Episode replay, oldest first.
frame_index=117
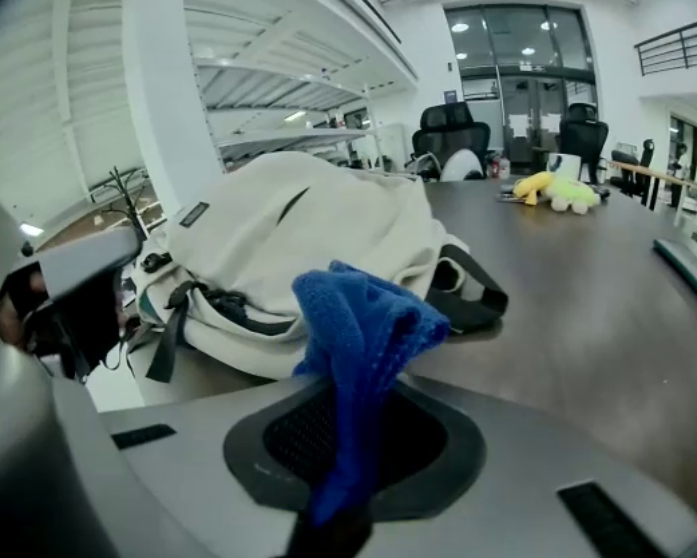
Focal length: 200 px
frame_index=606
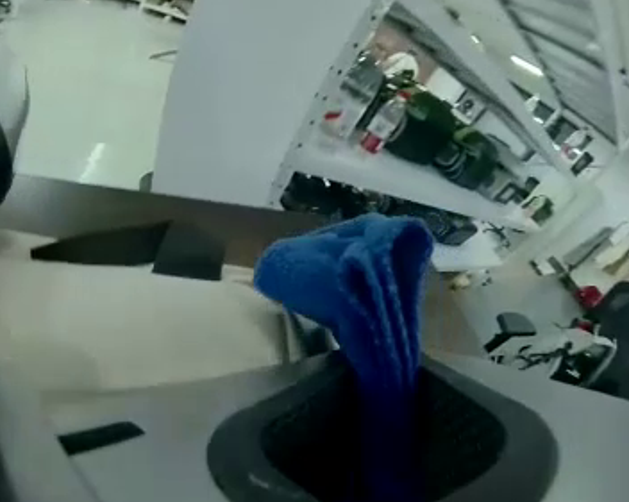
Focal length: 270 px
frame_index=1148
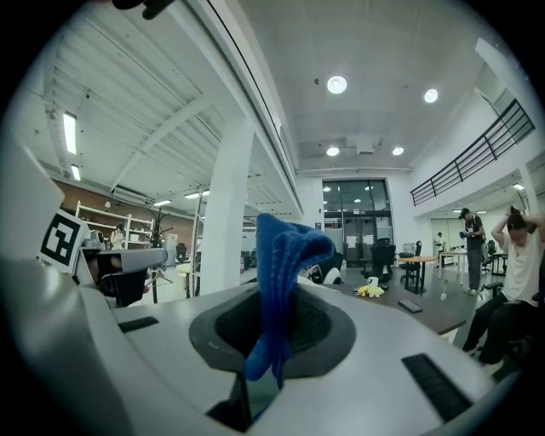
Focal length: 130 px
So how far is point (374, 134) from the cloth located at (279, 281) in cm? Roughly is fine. 691 cm
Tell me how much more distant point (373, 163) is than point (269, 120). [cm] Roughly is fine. 364 cm
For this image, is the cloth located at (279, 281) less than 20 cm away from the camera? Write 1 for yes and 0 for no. 1
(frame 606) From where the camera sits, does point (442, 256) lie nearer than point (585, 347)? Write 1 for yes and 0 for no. 0
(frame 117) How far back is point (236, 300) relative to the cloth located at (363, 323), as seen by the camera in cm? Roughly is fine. 8 cm
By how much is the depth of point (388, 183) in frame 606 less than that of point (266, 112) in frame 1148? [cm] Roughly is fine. 67 cm
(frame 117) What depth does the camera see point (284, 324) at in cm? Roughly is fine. 14 cm
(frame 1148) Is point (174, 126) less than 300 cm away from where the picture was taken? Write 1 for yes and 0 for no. 1
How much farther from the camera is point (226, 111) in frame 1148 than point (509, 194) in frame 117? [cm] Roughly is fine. 69 cm
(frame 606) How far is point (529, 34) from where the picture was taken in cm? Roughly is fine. 79 cm
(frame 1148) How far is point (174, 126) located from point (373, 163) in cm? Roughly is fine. 742 cm
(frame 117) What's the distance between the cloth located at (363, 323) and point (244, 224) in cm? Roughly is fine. 20 cm
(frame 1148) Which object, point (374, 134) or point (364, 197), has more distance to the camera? point (364, 197)
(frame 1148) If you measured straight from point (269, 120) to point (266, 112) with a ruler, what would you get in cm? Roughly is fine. 11 cm
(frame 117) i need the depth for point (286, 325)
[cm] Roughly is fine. 14 cm
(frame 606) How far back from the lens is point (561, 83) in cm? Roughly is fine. 96 cm
